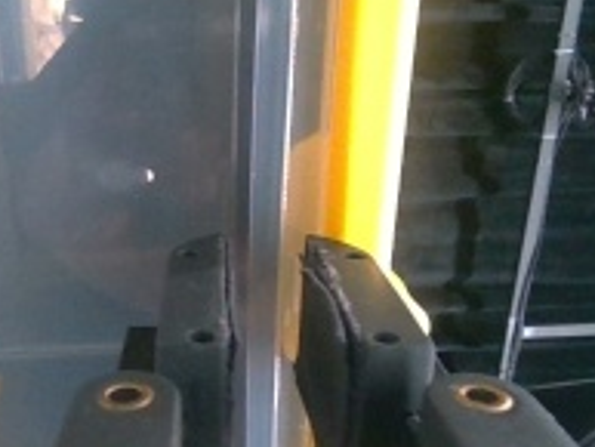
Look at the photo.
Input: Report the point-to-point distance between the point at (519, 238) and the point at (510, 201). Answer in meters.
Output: 0.12 meters
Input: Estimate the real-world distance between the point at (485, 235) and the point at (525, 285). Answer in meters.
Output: 0.20 meters
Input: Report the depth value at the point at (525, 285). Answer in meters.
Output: 2.14 meters
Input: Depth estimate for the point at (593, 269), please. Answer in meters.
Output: 2.20 meters
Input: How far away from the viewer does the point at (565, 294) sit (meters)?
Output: 2.21 meters
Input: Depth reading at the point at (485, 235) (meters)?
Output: 2.11 meters
